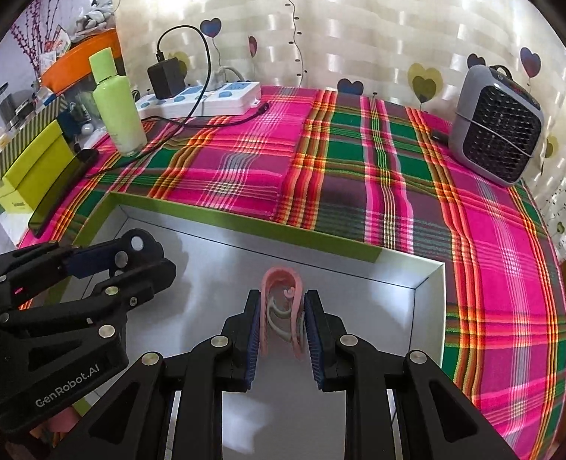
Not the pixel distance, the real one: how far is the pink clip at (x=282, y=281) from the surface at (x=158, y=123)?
~32.3 cm
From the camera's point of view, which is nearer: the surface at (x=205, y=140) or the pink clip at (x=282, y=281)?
The pink clip at (x=282, y=281)
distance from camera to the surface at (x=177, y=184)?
~19.7 cm
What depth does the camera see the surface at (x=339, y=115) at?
~26.9 cm
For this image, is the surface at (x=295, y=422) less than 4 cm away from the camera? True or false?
False
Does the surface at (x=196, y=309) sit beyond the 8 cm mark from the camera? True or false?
True
